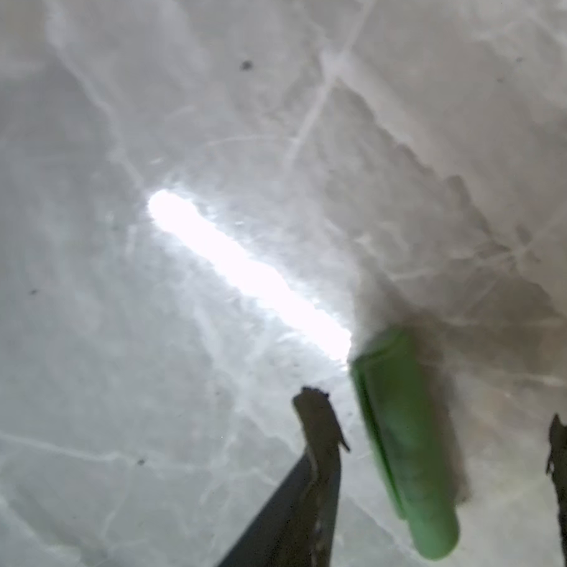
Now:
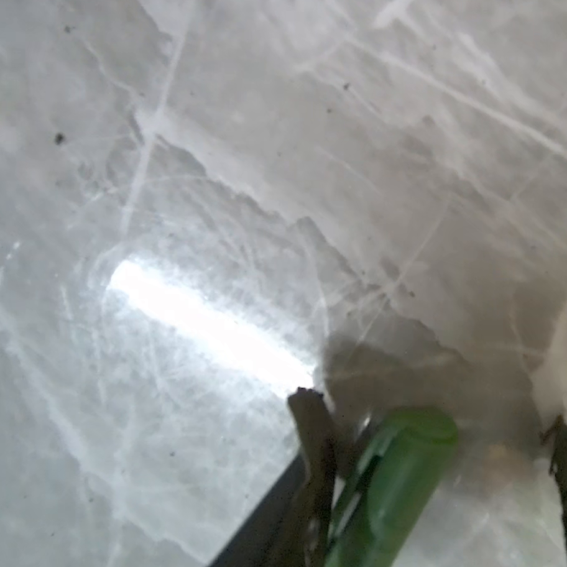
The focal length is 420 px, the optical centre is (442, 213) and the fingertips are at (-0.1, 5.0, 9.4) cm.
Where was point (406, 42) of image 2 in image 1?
out of view
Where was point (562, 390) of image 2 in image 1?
out of view
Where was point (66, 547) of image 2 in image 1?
[189, 429]
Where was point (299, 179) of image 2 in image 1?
[458, 139]
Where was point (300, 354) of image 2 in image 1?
[426, 297]
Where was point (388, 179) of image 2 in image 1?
[539, 153]
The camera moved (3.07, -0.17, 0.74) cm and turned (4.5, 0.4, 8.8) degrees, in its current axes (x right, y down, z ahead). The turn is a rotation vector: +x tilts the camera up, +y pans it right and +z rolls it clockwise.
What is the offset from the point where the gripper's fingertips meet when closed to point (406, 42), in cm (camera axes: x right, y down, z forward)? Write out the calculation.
Match in image 1: out of view, so can't triangulate
Depth by eye ≈ 8.3 cm
Right of the camera ≈ -0.7 cm
Down from the camera ≈ -3.2 cm
From the fingertips = (right, down, depth) - fingertips = (-0.7, -3.2, 8.3) - (-0.1, 5.0, 9.4) = (-0.6, -8.2, -1.1) cm
Between the fingers? no
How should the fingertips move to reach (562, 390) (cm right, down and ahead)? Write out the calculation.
Match in image 1: out of view, so can't triangulate
Depth by eye ≈ 9.7 cm
Right of the camera ≈ 2.8 cm
Down from the camera ≈ 3.8 cm
From the fingertips = (right, down, depth) - fingertips = (2.8, 3.8, 9.7) - (-0.1, 5.0, 9.4) = (2.9, -1.2, 0.3) cm
Between the fingers? maybe
